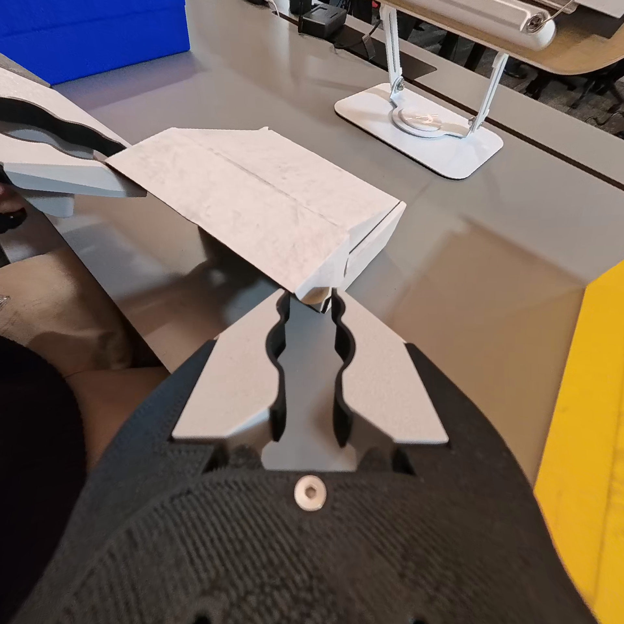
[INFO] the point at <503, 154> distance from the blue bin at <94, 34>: 58 centimetres
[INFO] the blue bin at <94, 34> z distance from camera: 34 centimetres
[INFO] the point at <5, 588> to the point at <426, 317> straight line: 32 centimetres
